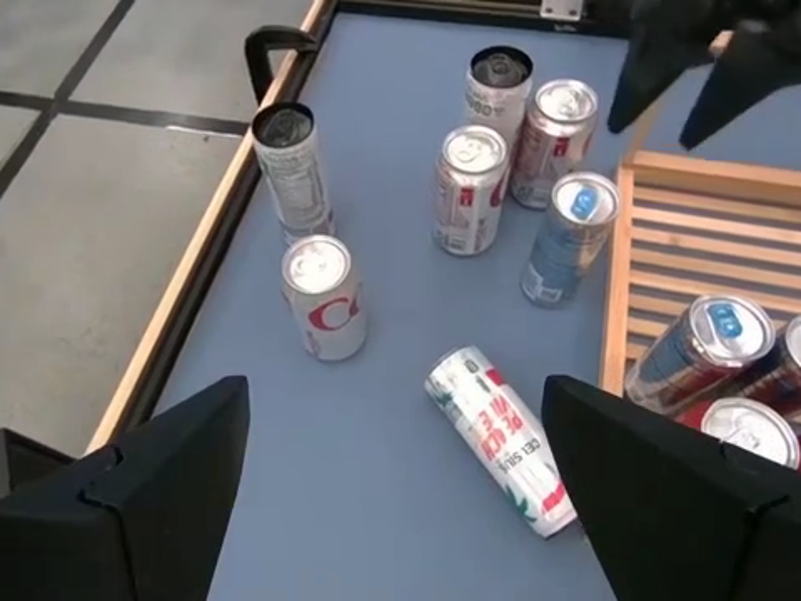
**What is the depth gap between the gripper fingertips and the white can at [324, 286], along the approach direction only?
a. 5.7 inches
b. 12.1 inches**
b

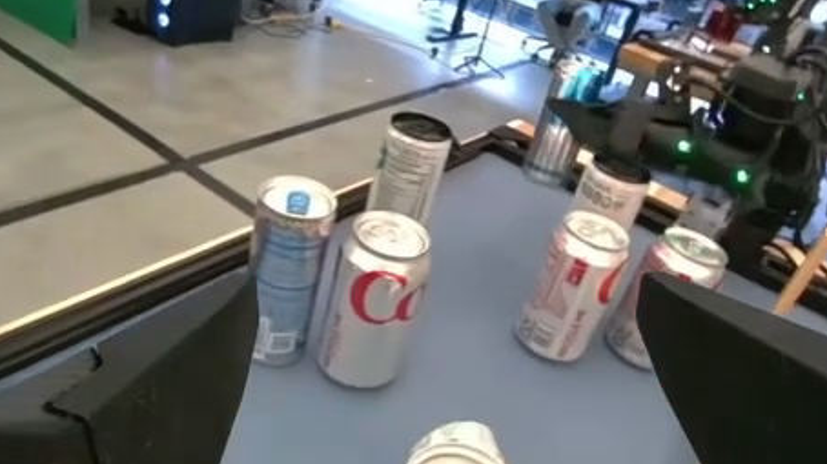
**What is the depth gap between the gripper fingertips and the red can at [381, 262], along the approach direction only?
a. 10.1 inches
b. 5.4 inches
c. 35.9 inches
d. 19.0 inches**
a

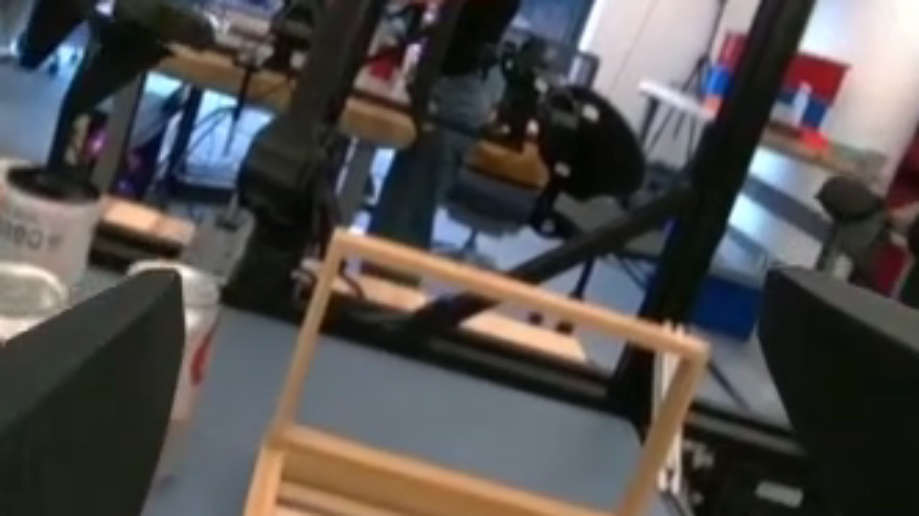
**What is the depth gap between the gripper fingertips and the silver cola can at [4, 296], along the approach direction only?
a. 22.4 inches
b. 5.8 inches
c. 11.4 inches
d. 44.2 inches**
c

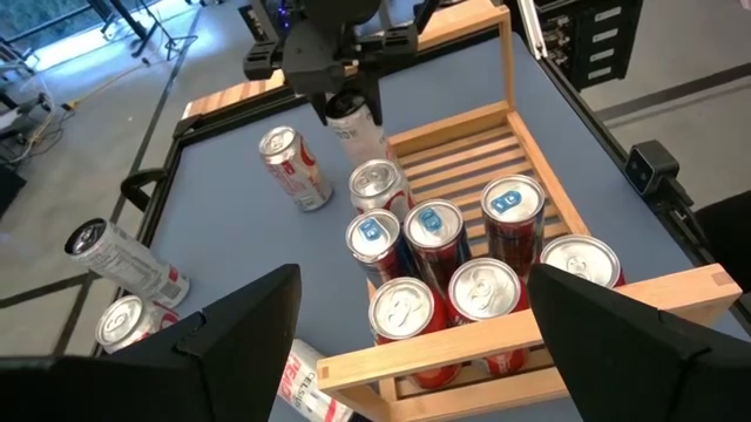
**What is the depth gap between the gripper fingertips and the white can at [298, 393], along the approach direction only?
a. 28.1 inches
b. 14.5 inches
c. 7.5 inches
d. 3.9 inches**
c

